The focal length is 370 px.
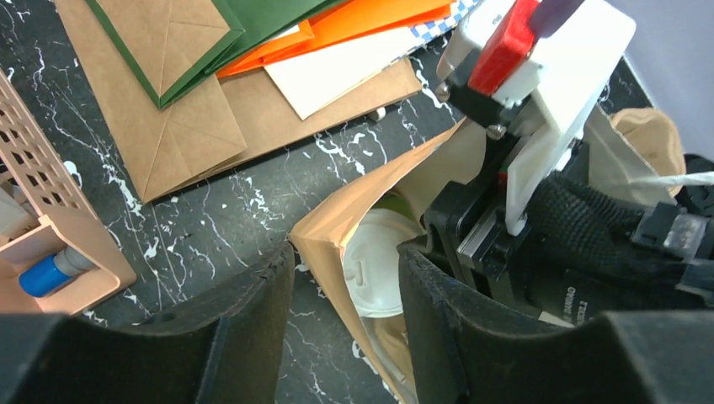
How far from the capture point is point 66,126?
1.151ft

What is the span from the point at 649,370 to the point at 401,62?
1.297 feet

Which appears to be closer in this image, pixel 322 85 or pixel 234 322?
pixel 234 322

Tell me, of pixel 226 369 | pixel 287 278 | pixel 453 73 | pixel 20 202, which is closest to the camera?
pixel 226 369

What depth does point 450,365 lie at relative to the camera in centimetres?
6.8

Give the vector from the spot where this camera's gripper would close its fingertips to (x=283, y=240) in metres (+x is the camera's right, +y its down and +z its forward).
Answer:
(-0.069, 0.019, 0.237)

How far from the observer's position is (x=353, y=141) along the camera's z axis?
41.3cm

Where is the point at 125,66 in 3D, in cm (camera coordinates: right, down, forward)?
(-21.0, -13.0, 33.7)

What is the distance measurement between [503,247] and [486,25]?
2.95 inches

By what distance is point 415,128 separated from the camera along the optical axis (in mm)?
431

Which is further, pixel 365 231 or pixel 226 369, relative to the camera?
pixel 365 231

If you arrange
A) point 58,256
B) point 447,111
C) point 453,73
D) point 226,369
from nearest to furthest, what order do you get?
point 226,369, point 453,73, point 58,256, point 447,111

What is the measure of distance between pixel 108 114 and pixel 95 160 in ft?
0.16

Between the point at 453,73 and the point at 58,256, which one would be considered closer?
the point at 453,73

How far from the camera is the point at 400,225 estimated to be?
0.27 metres

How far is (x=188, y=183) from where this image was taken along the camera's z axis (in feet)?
1.11

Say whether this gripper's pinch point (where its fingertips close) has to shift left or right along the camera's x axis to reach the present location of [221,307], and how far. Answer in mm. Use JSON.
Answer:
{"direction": "left", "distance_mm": 26}

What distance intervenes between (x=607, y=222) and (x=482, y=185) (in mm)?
47

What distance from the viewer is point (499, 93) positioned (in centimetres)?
10.1

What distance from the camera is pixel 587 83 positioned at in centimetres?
9.9

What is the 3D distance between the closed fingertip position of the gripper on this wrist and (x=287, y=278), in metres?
0.03

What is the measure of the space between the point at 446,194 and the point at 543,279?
0.05 m

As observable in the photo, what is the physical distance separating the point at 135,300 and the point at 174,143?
15.9 centimetres

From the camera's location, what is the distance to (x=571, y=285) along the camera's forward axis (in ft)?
0.45

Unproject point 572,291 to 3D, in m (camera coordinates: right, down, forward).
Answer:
(0.084, 0.033, 0.137)

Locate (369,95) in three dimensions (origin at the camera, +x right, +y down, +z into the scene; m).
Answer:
(0.020, -0.115, 0.379)

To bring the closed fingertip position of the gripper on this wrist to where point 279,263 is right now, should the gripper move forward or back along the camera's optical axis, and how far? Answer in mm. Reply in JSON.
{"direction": "back", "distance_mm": 34}
